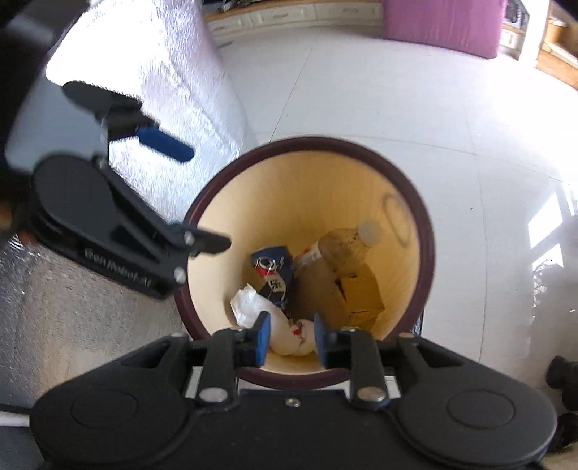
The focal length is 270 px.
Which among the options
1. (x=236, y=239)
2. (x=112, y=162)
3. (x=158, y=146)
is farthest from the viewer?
(x=236, y=239)

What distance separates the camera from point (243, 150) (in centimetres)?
51.9

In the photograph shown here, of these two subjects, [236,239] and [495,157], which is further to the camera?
[495,157]

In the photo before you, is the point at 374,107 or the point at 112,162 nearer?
the point at 112,162

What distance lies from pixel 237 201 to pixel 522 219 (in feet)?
3.018

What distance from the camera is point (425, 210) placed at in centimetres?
22.6

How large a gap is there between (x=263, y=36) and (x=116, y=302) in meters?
1.988

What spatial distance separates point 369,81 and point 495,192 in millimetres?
745

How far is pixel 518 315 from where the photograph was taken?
57.6cm

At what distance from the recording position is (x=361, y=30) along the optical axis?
4.162 ft

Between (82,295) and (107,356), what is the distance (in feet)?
0.304

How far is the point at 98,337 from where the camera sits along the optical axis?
0.258 metres

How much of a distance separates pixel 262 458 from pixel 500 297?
0.840m

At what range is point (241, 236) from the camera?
0.347m

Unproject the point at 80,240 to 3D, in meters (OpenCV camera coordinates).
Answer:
(-0.090, -0.004, 0.086)

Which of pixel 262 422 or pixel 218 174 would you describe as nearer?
pixel 262 422

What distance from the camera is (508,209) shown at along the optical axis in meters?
0.698

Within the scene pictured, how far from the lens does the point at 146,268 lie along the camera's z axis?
113mm

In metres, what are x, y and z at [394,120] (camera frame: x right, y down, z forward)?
(0.388, -0.510, 0.923)

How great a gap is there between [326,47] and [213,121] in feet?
4.277

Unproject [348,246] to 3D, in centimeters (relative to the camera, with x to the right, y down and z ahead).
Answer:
(6.7, -0.5, 33.9)

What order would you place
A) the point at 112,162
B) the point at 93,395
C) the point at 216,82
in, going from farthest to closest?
1. the point at 216,82
2. the point at 112,162
3. the point at 93,395

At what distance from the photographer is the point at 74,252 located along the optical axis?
0.088m
